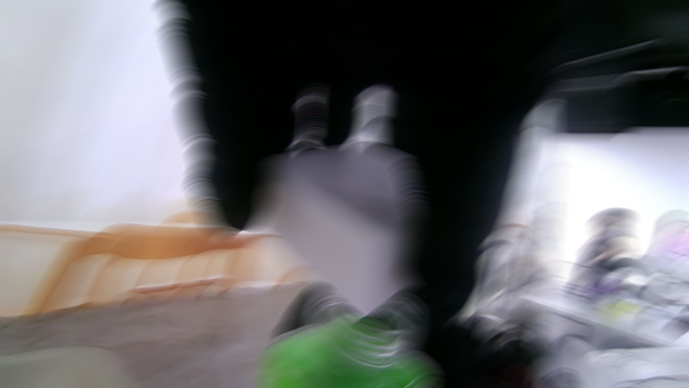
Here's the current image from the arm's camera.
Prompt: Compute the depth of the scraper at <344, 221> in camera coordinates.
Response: around 8 centimeters

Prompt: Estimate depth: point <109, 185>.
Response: around 35 centimeters

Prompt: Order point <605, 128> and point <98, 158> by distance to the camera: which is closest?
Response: point <98, 158>

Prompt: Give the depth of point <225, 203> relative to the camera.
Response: around 9 centimeters

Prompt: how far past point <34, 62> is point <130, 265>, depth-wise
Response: around 17 centimeters

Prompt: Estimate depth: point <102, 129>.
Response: around 32 centimeters

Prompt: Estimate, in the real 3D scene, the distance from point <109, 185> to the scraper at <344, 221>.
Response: around 40 centimeters

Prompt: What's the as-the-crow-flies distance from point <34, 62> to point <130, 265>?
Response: around 28 centimeters

